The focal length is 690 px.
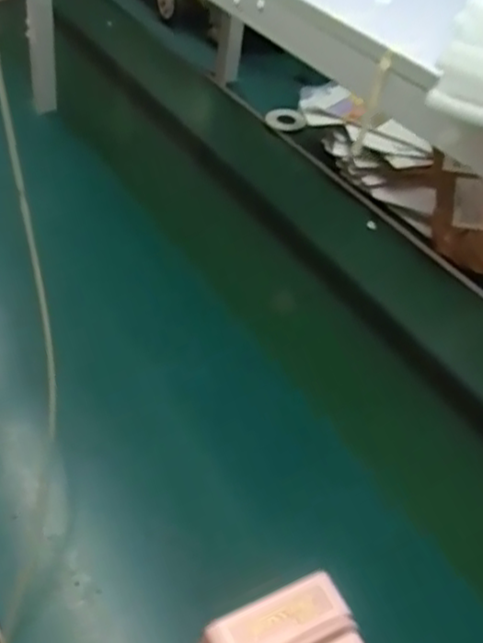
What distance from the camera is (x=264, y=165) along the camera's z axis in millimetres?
1402

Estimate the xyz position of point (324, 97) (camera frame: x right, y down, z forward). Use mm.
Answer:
(160, -438, 1355)

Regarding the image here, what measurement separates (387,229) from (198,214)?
1.304 ft

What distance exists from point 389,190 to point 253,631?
0.843m

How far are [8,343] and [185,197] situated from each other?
1.839ft

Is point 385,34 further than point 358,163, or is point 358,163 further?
point 358,163

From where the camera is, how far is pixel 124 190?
1.419 metres

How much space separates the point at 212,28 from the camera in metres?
1.620

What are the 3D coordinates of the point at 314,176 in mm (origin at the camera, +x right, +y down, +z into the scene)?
(139, -281, 1342)

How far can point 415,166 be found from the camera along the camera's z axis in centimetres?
120.9

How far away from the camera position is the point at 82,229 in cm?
133.8

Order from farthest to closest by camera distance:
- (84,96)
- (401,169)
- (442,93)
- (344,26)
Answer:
1. (84,96)
2. (401,169)
3. (344,26)
4. (442,93)

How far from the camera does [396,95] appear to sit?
24.55 inches

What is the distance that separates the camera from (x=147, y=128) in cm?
148.5

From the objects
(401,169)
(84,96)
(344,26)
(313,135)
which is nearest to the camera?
(344,26)

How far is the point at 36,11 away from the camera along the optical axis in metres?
1.228

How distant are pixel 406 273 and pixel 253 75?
606 mm

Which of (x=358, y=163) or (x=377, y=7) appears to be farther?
(x=358, y=163)

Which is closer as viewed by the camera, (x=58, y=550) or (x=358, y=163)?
(x=58, y=550)

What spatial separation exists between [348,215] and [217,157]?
1.087ft

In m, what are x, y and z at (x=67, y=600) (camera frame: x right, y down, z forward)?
(-0.174, 0.279, 0.682)

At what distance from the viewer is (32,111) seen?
1.308 metres

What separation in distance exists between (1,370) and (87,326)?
0.245 metres
